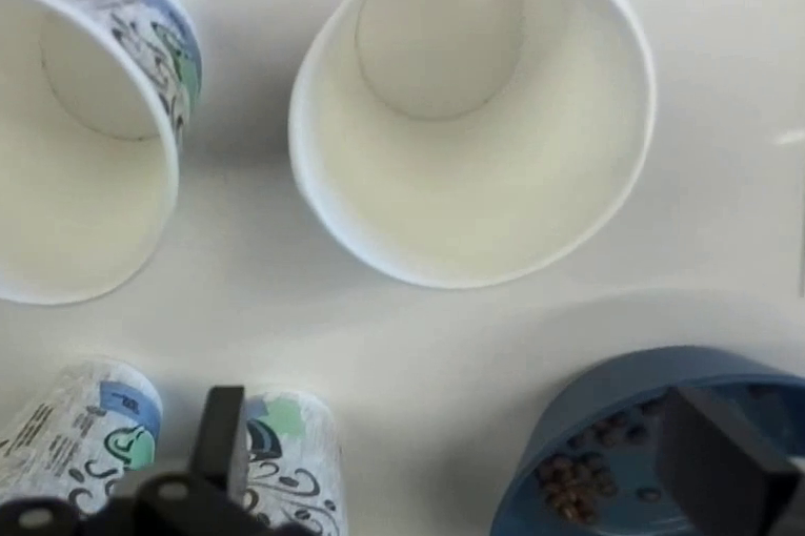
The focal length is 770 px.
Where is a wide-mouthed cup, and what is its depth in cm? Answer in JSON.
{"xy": [477, 112], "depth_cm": 29.5}
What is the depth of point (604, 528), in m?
0.410
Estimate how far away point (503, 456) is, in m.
0.397
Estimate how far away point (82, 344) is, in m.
0.374
